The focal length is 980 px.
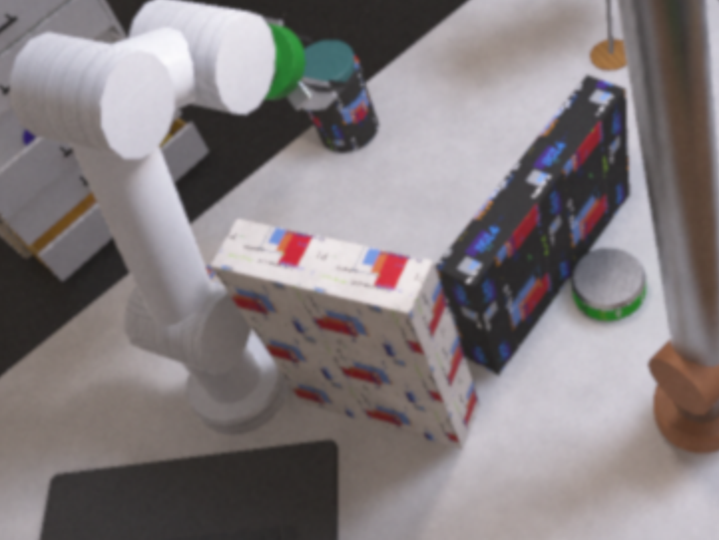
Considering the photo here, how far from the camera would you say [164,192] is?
0.913 meters

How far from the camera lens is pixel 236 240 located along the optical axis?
3.066 feet

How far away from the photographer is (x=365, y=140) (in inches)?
52.88

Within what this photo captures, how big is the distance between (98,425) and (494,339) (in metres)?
0.500

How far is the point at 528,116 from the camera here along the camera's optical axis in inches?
51.80

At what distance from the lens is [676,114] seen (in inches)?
26.14

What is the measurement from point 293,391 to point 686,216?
0.538 metres

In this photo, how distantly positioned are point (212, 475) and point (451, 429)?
284mm

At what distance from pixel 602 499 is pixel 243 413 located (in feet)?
1.345

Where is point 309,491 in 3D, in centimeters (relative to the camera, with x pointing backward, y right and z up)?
(-107.3, -5.4, -24.2)

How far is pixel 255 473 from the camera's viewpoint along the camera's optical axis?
1102mm

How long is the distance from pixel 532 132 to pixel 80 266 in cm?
168.8

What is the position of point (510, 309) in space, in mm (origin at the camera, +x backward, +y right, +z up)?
(-1053, 164, -43)

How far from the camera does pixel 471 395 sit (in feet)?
3.451

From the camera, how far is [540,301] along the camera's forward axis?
1.112 metres

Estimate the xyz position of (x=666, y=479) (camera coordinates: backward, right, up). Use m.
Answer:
(-0.990, 0.317, -0.216)

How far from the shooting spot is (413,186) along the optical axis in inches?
51.06
